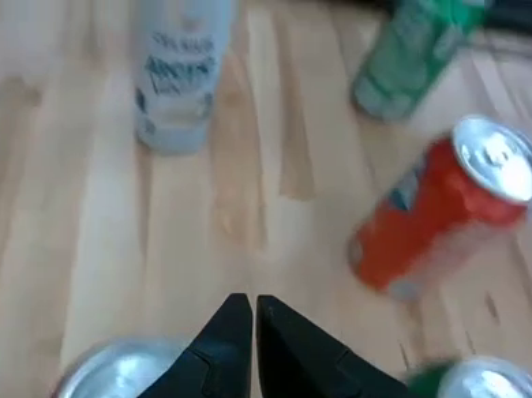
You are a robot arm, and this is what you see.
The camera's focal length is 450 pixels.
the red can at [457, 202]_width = 56 mm.
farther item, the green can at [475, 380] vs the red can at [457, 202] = The red can.
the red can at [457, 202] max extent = 127 mm.
